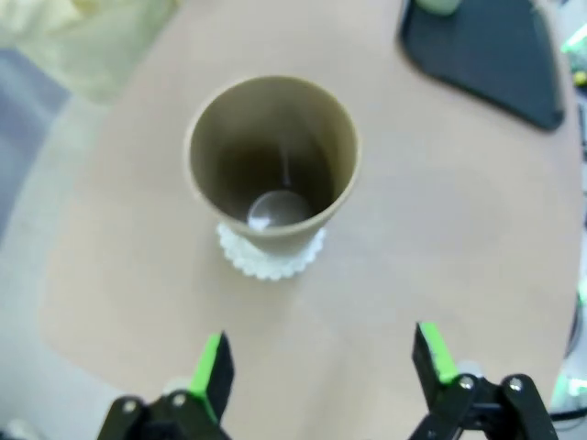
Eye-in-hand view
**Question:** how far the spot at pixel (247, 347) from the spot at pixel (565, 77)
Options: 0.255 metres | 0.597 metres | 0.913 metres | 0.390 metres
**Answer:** 0.597 metres

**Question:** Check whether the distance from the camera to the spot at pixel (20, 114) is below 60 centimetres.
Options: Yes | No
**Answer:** No

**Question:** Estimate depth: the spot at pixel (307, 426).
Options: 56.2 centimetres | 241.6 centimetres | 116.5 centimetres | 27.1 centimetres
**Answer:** 27.1 centimetres

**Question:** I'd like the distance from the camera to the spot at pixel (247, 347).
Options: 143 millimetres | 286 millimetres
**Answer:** 286 millimetres

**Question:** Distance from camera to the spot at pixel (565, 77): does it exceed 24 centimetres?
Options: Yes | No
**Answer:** Yes

